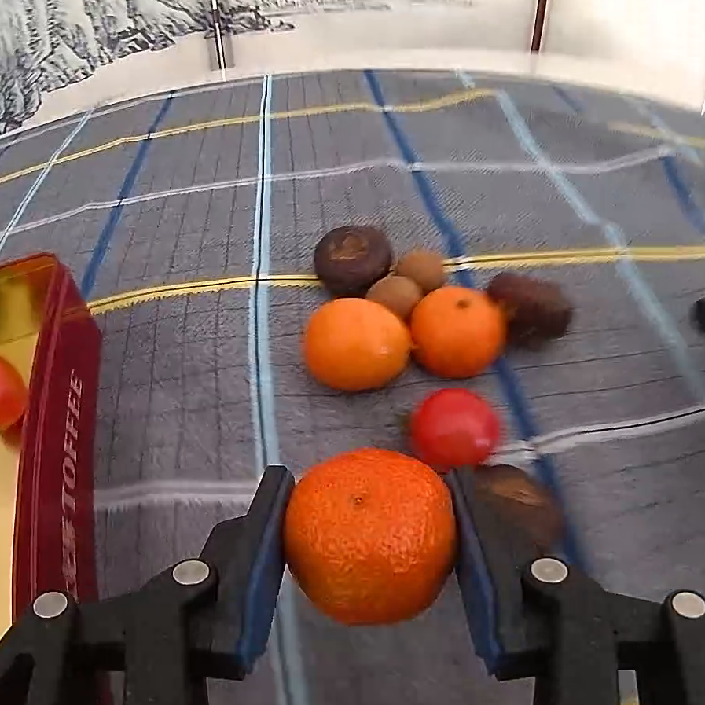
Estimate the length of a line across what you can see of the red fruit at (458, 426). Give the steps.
Physical span ≈ 3.1 cm
Edges: (409, 434), (498, 420)
Span in the image = √((498 − 409)² + (434 − 420)²) = 90 px
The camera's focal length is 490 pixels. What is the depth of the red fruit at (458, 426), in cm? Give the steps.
Distance = focal length × physical span / span in the image = 490 × 3.1 / 90 = 16.9 cm
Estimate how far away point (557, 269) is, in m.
0.247
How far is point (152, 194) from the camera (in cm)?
29.9
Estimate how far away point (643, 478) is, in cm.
17.0
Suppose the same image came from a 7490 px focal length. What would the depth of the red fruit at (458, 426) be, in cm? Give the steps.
Distance = focal length × physical span / span in the image = 7490 × 3.1 / 90 = 258.0 cm
